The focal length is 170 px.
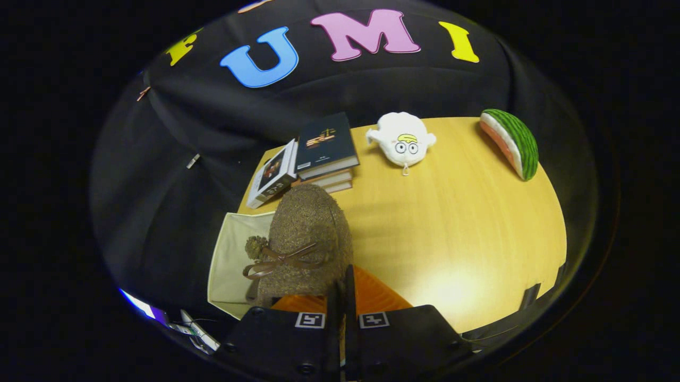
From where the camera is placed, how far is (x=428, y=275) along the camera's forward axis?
299 mm

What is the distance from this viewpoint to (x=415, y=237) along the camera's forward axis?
35.8 cm

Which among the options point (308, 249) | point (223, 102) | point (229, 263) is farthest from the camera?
point (223, 102)

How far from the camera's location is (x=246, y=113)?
0.620 metres

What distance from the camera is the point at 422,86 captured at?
52.2cm

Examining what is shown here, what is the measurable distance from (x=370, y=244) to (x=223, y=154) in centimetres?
94.7

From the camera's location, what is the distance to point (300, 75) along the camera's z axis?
49.8cm

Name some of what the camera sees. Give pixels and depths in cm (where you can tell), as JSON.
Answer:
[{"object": "white plush toy", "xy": [402, 142], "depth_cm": 41.1}, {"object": "pale wooden bench", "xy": [451, 223], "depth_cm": 34.2}, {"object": "watermelon-slice toy", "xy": [512, 140]}, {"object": "open cream storage box", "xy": [231, 265], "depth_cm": 33.4}, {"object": "brown fuzzy shoe", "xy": [311, 239]}, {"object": "small pompom", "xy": [256, 246]}]

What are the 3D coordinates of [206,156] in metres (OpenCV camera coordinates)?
(-0.808, -0.276, 0.760)

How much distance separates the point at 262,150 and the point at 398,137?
0.717 meters

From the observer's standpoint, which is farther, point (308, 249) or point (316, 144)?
point (316, 144)

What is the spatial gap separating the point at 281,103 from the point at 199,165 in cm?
65.2

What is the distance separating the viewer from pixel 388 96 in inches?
23.07

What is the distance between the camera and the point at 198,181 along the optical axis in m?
0.741

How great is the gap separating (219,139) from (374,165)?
822 millimetres

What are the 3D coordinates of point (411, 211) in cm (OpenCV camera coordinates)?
(16.1, 3.9, 39.4)

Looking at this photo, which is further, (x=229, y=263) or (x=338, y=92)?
(x=338, y=92)

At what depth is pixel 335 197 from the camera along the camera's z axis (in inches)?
19.56
